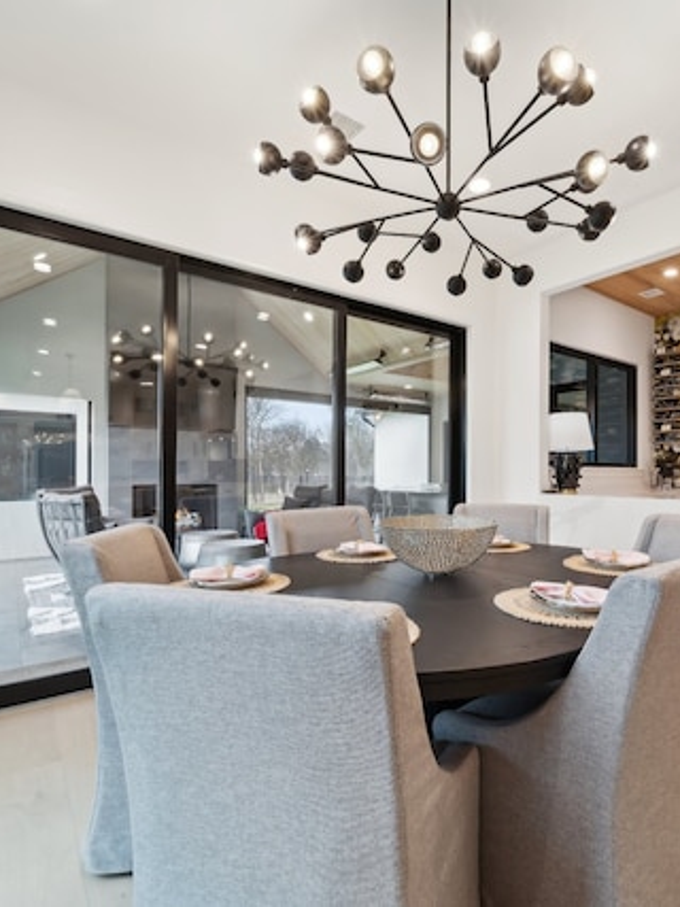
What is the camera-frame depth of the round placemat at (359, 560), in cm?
197.9
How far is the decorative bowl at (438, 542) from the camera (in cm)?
158.7
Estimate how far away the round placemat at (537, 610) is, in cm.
129.4
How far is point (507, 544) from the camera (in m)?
2.209
